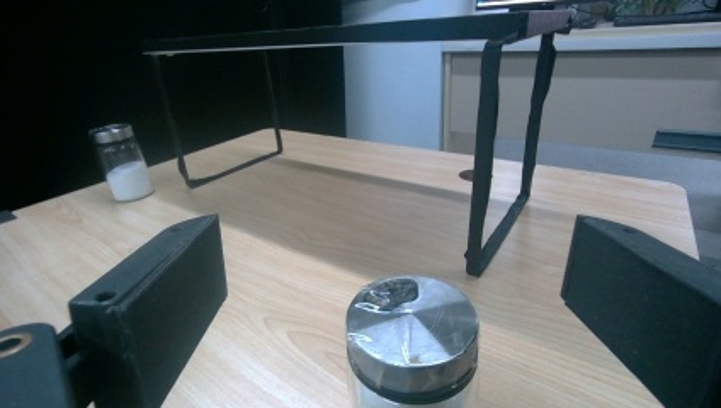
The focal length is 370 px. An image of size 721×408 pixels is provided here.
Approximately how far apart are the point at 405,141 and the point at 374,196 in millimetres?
1606

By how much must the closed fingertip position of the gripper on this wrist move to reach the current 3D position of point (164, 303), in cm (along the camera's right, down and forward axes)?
(-4.5, 1.2, -4.5)

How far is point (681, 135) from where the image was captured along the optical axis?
4.496 feet

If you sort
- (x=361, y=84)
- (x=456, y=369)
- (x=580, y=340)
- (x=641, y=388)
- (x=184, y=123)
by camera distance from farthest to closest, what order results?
(x=361, y=84) → (x=184, y=123) → (x=580, y=340) → (x=641, y=388) → (x=456, y=369)

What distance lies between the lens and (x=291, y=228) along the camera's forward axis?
0.536 m

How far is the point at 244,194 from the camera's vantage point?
2.194 ft

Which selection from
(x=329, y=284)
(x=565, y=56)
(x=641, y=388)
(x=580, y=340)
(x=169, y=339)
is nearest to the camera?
(x=169, y=339)

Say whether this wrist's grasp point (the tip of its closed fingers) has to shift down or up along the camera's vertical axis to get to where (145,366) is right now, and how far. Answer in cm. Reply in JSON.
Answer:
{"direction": "down", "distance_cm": 2.1}

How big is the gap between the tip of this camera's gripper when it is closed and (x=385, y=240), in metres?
0.384

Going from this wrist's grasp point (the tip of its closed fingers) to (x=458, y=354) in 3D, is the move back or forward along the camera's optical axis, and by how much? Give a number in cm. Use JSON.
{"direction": "forward", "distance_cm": 4.1}

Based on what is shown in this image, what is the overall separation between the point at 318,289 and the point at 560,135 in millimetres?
1602

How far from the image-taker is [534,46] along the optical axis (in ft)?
5.206

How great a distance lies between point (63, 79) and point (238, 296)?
37.17 inches

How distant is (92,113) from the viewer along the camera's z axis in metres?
1.016

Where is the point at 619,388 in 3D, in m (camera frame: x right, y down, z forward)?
(0.193, 0.138, 0.273)

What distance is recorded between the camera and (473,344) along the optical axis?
160 millimetres

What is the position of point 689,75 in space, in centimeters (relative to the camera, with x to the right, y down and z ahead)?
(116.3, -45.3, 129.8)

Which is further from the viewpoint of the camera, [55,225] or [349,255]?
[55,225]

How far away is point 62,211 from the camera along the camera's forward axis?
0.632 meters

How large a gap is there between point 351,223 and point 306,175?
23.5 cm

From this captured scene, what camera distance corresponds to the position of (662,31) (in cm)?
135.2

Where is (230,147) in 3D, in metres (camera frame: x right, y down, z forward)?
(-0.342, -0.150, 0.975)

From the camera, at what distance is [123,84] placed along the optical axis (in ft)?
3.498

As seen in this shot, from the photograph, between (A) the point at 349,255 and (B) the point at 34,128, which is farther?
(B) the point at 34,128

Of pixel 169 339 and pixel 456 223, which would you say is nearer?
pixel 169 339

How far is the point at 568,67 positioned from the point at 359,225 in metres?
1.453

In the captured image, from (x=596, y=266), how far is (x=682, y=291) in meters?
0.020
